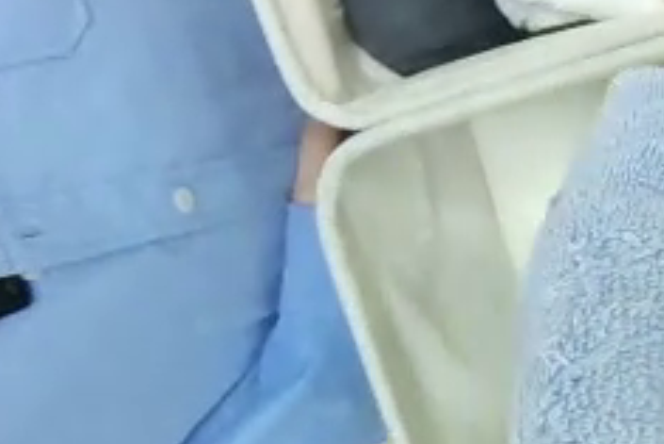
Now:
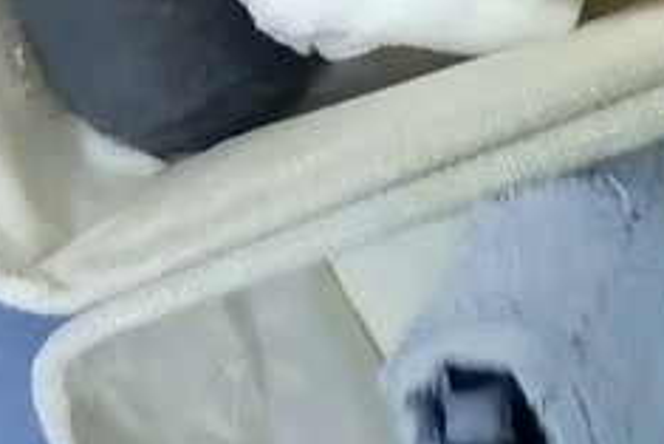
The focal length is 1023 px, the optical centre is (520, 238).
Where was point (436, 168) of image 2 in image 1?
[608, 51]
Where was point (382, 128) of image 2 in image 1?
[577, 38]
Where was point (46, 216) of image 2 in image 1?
[344, 84]
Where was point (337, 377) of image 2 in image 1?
[483, 274]
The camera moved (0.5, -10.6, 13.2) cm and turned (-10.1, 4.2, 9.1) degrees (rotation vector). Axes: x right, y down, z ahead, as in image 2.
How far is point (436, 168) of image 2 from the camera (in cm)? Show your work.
Same point in image 1: (608, 51)
Lens distortion: small
Without the rotation = (608, 51) rotated by (10.1, -4.2, -9.1) degrees = (489, -149)
Shift in y = -149 - 168 = -317 px
Pixels from centre = -149 - 238 = -387 px
Depth = (focal length × move down - pixels from centre × move ahead) / shift = (1023 × (-10.6) - (-387) × 13.2) / (-317) = (-10843.8 - (-5108.4)) / (-317) = -5735.4 / (-317) = 18.1 cm
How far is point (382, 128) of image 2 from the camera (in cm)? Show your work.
Same point in image 1: (577, 38)
Lens distortion: small
Without the rotation = (577, 38) rotated by (10.1, -4.2, -9.1) degrees = (454, -158)
Shift in y = -158 - 128 = -286 px
Pixels from centre = -158 - 238 = -396 px
Depth = (focal length × move down - pixels from centre × move ahead) / shift = (1023 × (-10.6) - (-396) × 13.2) / (-286) = (-10843.8 - (-5227.2)) / (-286) = -5616.6 / (-286) = 19.6 cm
